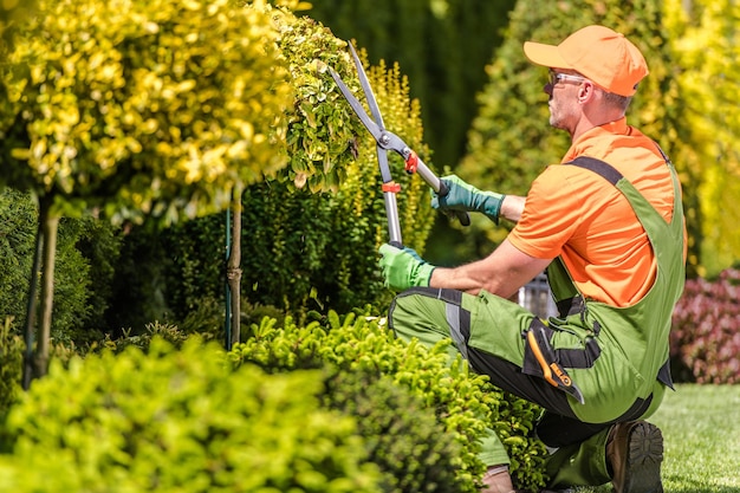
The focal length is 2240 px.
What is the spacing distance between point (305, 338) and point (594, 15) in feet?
28.9

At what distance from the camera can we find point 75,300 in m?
9.09

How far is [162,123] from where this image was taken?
5.25 meters

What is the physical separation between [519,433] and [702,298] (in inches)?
302

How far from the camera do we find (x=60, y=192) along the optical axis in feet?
17.8

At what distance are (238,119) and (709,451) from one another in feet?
17.1

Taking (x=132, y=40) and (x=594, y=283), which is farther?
(x=594, y=283)

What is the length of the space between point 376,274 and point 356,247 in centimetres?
17

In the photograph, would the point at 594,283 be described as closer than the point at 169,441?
No

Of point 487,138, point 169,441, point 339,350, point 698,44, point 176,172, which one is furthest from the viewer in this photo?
point 698,44

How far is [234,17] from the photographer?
542cm

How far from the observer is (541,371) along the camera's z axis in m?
6.90

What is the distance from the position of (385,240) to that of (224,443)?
6851mm

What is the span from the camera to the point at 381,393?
5754 mm

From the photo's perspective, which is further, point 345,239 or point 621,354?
point 345,239

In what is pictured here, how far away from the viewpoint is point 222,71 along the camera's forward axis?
17.5 feet

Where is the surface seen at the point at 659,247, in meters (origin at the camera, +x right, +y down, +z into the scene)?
(0.91, 0.00, 7.05)

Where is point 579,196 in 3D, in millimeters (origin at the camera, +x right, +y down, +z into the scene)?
(652, -154, 6961)

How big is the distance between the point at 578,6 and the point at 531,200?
8449mm

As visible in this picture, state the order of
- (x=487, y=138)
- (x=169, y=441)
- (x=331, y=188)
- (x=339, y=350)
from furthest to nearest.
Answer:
(x=487, y=138) → (x=331, y=188) → (x=339, y=350) → (x=169, y=441)

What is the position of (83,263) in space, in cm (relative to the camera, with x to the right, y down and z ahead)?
(-119, 7, 929)

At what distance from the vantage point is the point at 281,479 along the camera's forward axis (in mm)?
4449

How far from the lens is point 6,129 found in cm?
536
